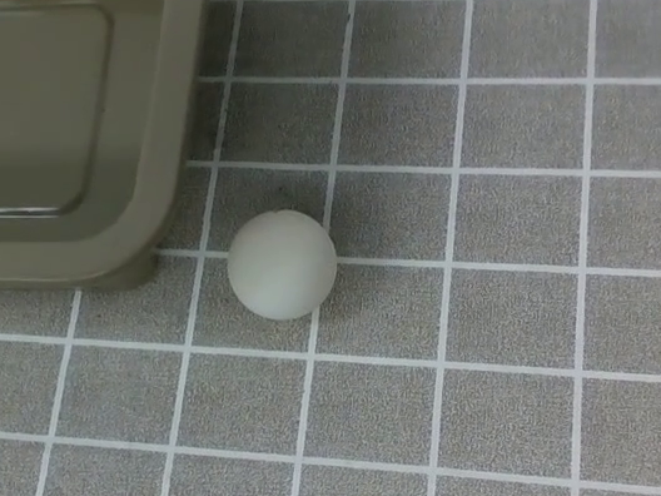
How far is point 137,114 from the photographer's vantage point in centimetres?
48.4

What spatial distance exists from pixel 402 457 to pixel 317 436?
0.105 feet

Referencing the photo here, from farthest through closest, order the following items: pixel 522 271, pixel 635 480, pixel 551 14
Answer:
pixel 551 14 → pixel 522 271 → pixel 635 480

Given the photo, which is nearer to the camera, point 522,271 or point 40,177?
point 522,271

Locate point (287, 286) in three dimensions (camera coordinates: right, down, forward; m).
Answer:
(-0.015, 0.014, 0.406)

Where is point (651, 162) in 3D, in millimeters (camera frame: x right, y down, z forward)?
(120, -32, 443)

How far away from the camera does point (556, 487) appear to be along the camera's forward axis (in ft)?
1.304

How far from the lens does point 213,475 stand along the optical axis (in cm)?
41.3

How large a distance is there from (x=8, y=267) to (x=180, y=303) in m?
0.101

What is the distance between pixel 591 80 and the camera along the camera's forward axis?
460 mm

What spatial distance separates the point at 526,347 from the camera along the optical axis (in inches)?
16.49

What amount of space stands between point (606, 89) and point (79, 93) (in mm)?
218

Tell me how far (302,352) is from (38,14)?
0.674ft

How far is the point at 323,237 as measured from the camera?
1.354 ft

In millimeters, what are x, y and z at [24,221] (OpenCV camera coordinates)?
(-128, -11, 469)

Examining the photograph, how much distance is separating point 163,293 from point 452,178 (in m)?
0.122

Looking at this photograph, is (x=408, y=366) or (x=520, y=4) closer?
(x=408, y=366)

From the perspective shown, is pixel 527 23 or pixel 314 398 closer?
pixel 314 398

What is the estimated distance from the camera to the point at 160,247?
1.490 feet

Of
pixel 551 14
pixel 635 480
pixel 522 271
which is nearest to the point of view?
pixel 635 480

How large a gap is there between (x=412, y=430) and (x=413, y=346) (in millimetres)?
32

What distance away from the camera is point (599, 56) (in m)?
0.464

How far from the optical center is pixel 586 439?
40.3 centimetres
